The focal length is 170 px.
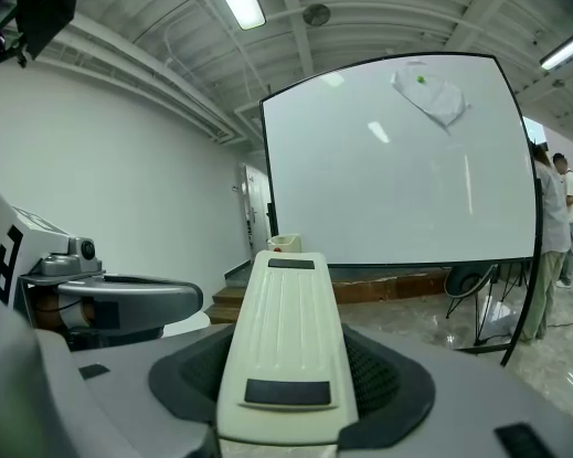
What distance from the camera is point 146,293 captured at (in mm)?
90

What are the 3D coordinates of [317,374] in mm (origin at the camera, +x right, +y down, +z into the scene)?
(13, 62, 56)

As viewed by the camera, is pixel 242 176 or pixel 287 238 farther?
pixel 242 176

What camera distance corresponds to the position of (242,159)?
3515mm

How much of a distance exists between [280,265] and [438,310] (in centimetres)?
213.5

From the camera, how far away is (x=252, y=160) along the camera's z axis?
3.870m

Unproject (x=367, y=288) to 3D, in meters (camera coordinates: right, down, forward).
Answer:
(0.951, 0.694, 1.779)

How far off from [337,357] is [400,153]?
0.708 m

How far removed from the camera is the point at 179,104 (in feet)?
5.022

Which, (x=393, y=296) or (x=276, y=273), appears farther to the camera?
(x=393, y=296)

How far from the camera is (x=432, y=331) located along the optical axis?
3.401 ft

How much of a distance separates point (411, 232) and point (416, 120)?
0.431 metres

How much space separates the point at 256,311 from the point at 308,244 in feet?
2.282

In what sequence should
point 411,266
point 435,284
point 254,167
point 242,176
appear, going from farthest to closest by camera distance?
1. point 254,167
2. point 242,176
3. point 435,284
4. point 411,266

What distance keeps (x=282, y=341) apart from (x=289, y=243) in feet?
2.131

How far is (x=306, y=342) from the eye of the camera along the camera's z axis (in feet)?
0.224

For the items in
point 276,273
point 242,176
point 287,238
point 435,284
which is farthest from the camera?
point 242,176

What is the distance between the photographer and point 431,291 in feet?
5.172

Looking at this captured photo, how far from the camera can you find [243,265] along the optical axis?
3201 millimetres

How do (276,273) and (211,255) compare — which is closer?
(276,273)

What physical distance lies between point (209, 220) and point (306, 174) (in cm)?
207.1

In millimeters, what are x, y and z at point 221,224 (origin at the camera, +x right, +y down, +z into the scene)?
(-1077, -81, 2675)

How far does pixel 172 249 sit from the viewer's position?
1.692 metres
